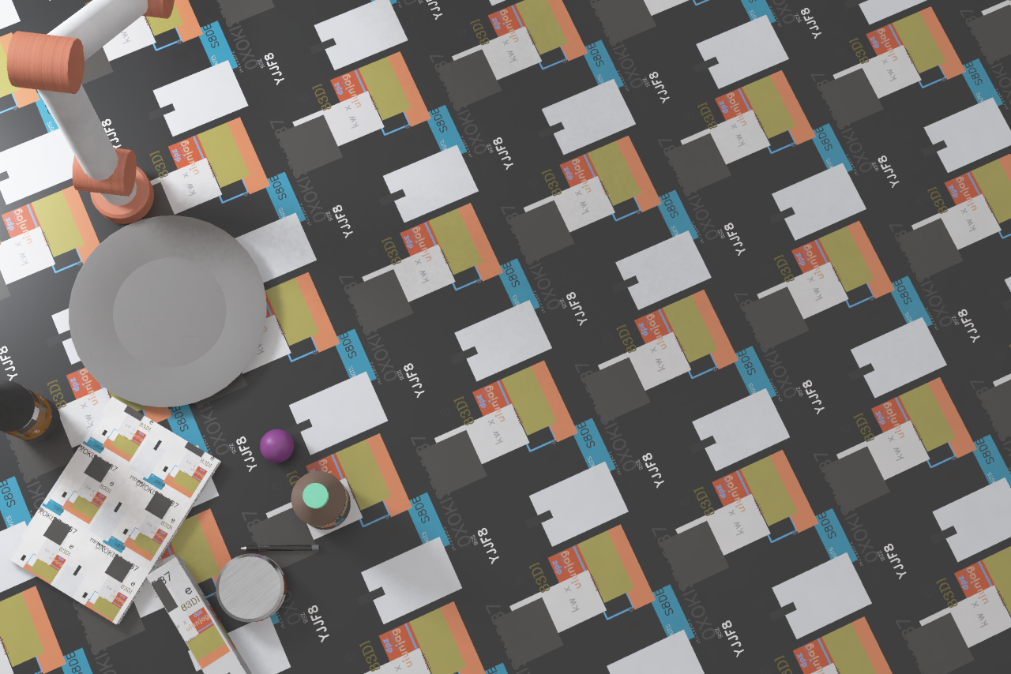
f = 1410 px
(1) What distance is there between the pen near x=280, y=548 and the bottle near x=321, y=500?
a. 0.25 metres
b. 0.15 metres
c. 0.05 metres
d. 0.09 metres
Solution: b. 0.15 metres
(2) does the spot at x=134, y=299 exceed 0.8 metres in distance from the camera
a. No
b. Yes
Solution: b. Yes
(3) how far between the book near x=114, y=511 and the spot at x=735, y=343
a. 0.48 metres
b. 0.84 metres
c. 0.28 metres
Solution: b. 0.84 metres
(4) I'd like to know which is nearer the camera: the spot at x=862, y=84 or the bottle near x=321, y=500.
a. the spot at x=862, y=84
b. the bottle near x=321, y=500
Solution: b. the bottle near x=321, y=500
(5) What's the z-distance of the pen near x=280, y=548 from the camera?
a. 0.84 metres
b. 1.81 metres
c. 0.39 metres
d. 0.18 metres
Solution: b. 1.81 metres
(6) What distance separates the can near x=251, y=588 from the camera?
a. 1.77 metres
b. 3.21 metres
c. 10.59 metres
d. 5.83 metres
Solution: a. 1.77 metres
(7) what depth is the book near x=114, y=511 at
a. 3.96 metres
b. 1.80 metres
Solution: b. 1.80 metres
